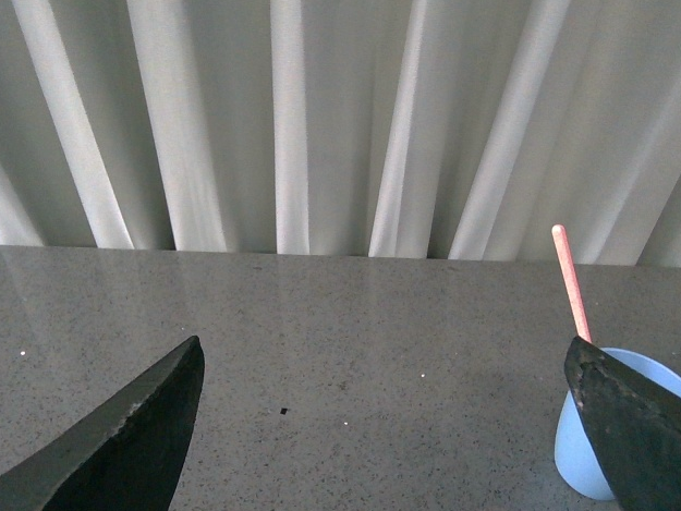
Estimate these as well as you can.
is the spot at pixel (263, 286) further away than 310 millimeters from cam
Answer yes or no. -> Yes
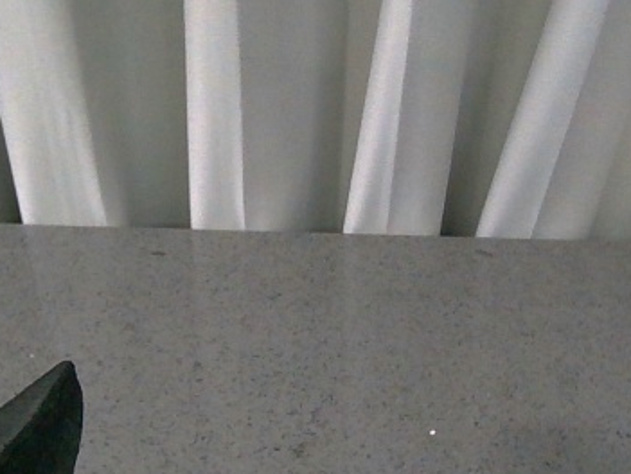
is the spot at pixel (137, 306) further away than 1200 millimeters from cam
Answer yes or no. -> No
